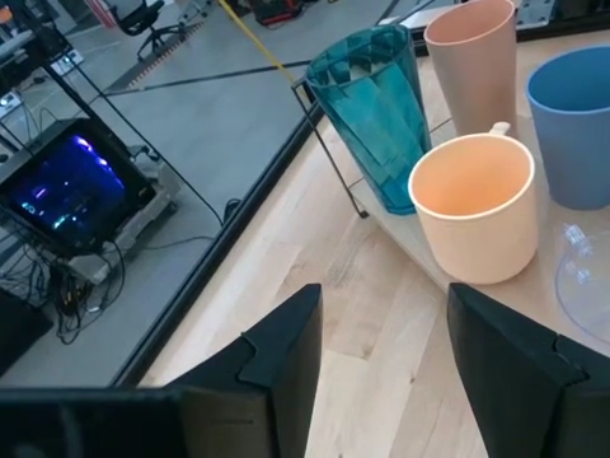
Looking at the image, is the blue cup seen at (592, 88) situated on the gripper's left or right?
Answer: right
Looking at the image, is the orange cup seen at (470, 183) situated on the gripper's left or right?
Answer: right
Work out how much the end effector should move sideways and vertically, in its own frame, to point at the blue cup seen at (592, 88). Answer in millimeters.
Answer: 175 millimeters right; 53 millimeters up
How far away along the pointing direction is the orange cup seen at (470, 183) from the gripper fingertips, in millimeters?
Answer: 224 millimeters
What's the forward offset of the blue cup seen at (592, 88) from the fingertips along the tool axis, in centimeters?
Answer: 23.3 centimeters
